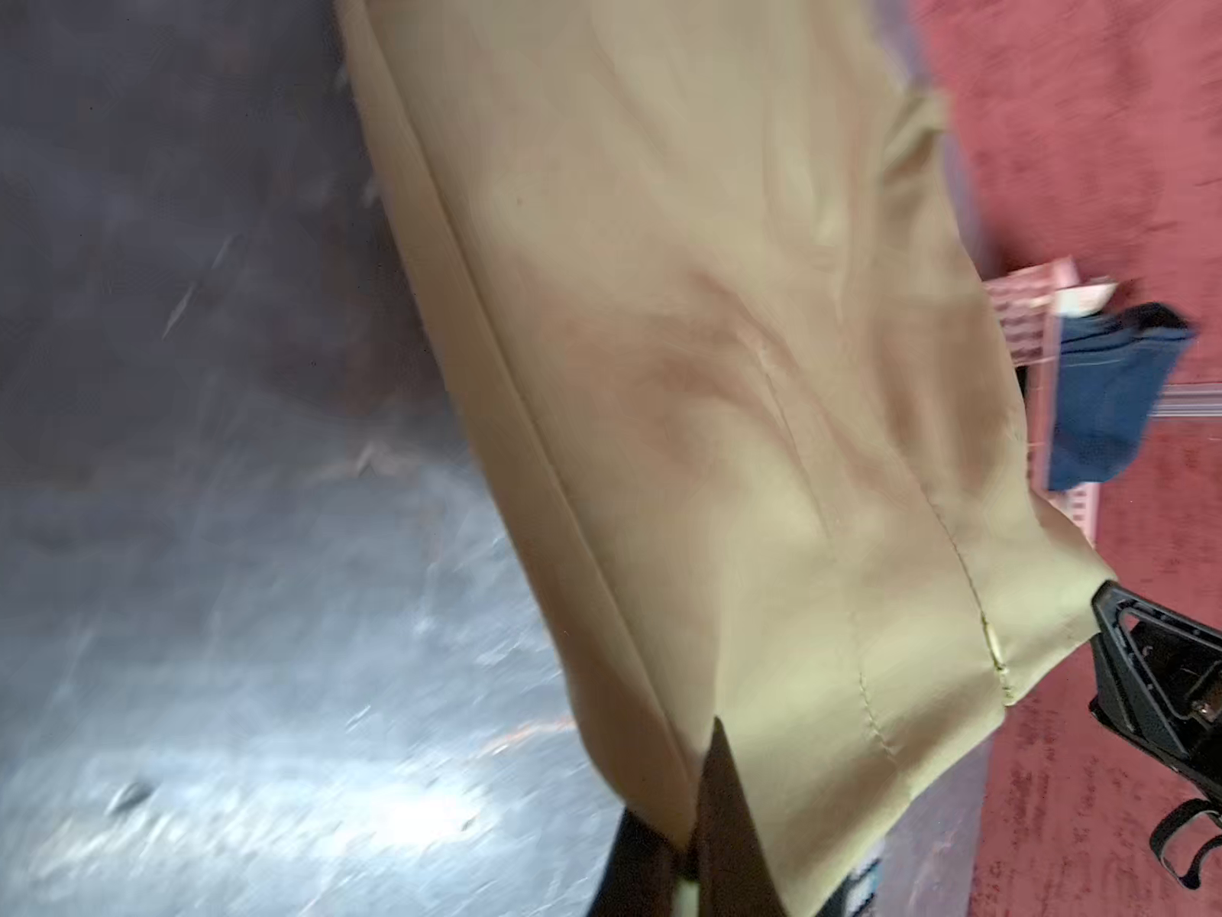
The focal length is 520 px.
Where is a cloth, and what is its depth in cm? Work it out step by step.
Location: (1118, 351)
Edges: (1116, 474), (1130, 307)
Span in pixels = √((1130 - 1116)² + (474 - 307)²) = 168 px
Real span ≈ 17.7 cm
Distance from the camera = focal length × real span / span in pixels = 520 × 17.7 / 168 = 54.8 cm
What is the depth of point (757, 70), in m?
0.217
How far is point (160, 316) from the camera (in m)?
0.120
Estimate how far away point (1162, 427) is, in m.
0.760
